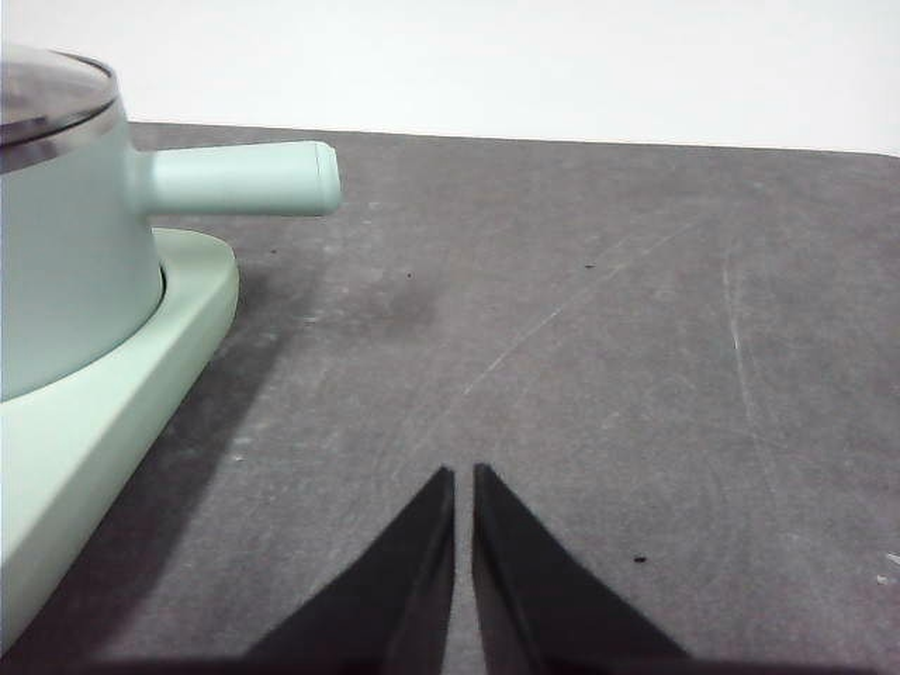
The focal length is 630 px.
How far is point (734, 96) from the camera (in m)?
0.649
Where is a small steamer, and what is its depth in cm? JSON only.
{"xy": [65, 241], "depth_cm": 22.5}
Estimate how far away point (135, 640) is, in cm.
21.4
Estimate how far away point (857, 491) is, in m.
0.281
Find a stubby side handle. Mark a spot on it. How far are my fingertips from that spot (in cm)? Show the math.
Where the fingertips would meet: pixel (466, 487), depth: about 12.3 cm
Stubby side handle: pixel (241, 180), depth: about 26.3 cm
Ahead = object depth - fingertip depth = 26.3 - 12.3 = 14.0 cm
Right of the fingertips: about -9.2 cm
Down from the fingertips: about -9.4 cm
Total distance = sqrt(ahead^2 + right^2 + down^2) = sqrt(14.0^2 + (-9.2)^2 + (-9.4)^2) = 19.2 cm
